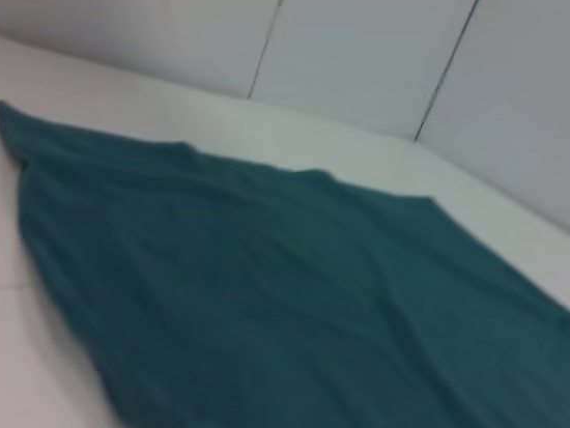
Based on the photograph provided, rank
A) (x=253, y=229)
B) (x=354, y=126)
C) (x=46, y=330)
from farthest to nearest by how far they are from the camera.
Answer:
(x=354, y=126) > (x=253, y=229) > (x=46, y=330)

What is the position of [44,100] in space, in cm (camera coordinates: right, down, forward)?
(-24.6, -11.6, 65.0)

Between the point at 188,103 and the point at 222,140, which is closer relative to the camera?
the point at 222,140

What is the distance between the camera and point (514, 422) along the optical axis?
39.2 centimetres

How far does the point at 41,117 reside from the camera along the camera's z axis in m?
0.601

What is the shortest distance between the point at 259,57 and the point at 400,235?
480mm

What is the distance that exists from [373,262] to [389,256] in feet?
0.113

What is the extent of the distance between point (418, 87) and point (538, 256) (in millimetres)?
492

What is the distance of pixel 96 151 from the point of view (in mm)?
554

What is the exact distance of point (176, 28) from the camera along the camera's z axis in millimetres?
934

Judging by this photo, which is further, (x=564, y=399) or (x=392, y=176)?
(x=392, y=176)

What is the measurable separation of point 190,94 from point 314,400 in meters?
0.654

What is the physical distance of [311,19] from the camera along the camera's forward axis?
1023mm

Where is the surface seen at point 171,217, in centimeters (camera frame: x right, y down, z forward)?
(-8.8, 0.2, 49.0)

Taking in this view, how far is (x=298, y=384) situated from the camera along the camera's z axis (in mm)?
344

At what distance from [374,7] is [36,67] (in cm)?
56.8

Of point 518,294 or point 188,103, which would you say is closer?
point 518,294

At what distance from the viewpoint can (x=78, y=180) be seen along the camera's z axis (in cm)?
48.4

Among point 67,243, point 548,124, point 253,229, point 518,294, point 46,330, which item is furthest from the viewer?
point 548,124

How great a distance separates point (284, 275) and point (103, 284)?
14.5 centimetres

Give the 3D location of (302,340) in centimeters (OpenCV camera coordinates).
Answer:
(1.1, 7.8, 38.9)

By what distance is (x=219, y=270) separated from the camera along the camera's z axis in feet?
1.436

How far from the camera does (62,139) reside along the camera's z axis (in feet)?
1.803
